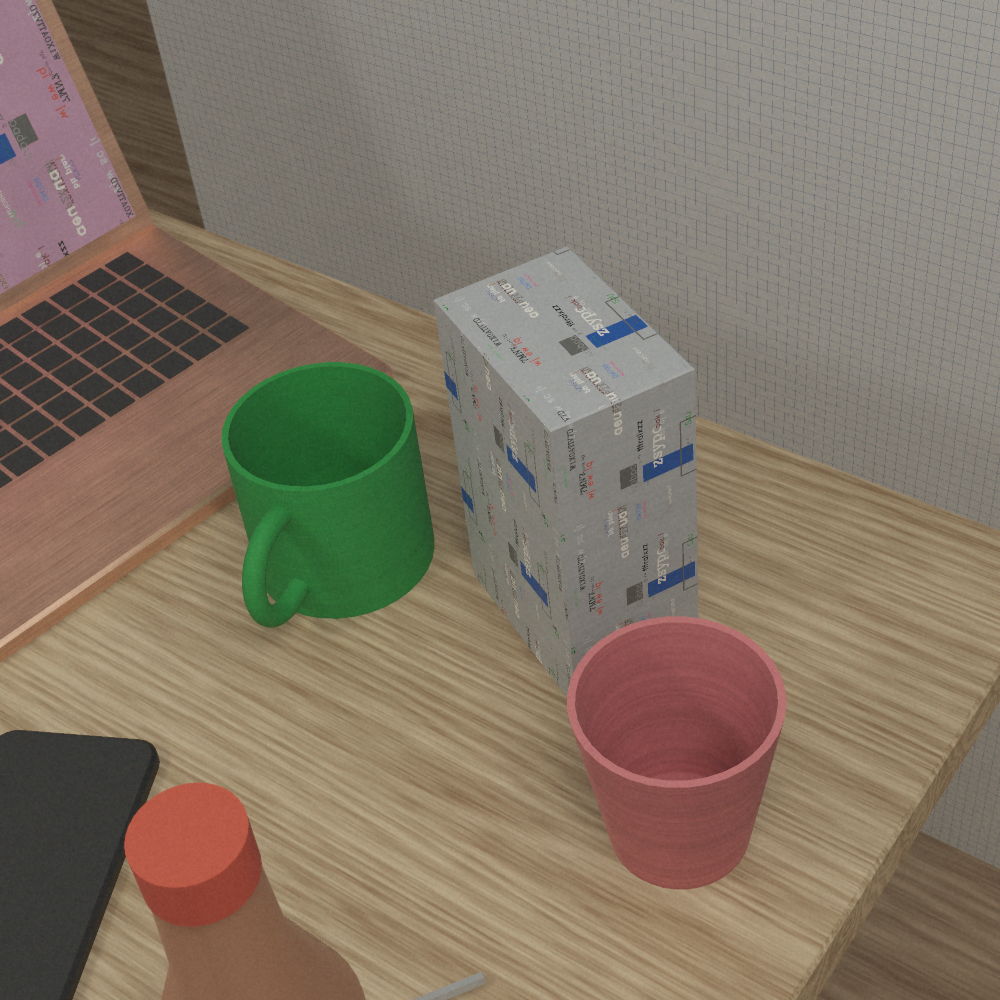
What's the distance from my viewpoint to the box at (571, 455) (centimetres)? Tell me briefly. The depth of the box at (571, 455) is 61.5 cm.
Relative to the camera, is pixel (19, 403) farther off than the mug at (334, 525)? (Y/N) Y.
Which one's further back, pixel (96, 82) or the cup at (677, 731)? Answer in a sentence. Between pixel (96, 82) and the cup at (677, 731), the greater distance from the camera belongs to pixel (96, 82).
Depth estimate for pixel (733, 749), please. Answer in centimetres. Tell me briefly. Pixel (733, 749) is at a depth of 65.8 cm.
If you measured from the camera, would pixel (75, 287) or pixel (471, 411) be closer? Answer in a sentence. Out of pixel (75, 287) and pixel (471, 411), closest to the camera is pixel (471, 411).
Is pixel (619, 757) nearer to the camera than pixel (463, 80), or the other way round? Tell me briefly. Depth-wise, of pixel (463, 80) and pixel (619, 757), the nearer is pixel (619, 757).
